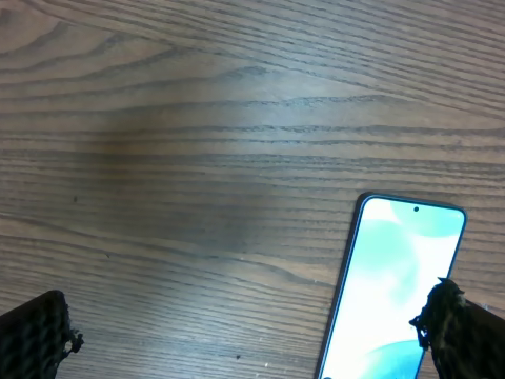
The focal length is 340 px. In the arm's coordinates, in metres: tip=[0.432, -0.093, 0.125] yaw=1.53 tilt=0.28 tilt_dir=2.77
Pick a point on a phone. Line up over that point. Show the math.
Phone: at (405, 235)
Going straight down, the gripper lands at: (219, 203)
Gap right in the picture ≈ 0.125 m
Gap up in the picture ≈ -0.021 m
Picture right, in the arm's axes = (cos(yaw), sin(yaw)) = (cos(1.53), sin(1.53)) = (0.041, 0.999)
Picture up, in the arm's axes = (-sin(yaw), cos(yaw)) = (-0.999, 0.041)
Move = gap right × picture right + gap up × picture up = 0.125 × (0.041, 0.999) + (-0.021) × (-0.999, 0.041) = (0.026, 0.124) m
New position = tip + move = (0.432, -0.093) + (0.026, 0.124) = (0.458, 0.031) m
Distance to move = √(0.026² + 0.124²) = 0.127 m
Lined up to begin with (within 0.02 m)? 0.127 ≥ 0.02, so no
